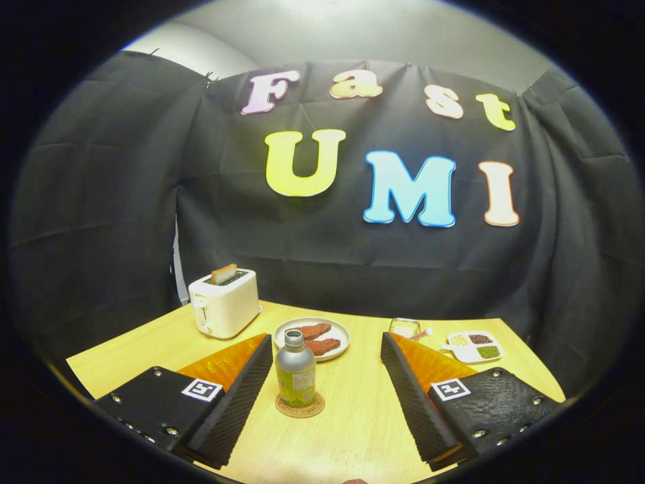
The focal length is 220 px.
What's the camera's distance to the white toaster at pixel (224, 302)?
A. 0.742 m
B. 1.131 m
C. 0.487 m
C. 0.487 m
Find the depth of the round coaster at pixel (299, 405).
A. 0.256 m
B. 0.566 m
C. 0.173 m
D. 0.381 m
A. 0.256 m
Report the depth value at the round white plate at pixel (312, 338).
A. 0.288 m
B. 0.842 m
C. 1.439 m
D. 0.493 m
D. 0.493 m
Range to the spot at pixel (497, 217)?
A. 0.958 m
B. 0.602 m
B. 0.602 m
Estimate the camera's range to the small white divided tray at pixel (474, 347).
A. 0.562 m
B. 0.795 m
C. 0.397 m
C. 0.397 m
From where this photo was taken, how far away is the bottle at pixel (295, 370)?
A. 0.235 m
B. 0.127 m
A. 0.235 m
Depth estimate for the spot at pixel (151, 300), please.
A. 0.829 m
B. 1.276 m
A. 0.829 m
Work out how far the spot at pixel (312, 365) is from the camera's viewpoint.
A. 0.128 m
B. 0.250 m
B. 0.250 m
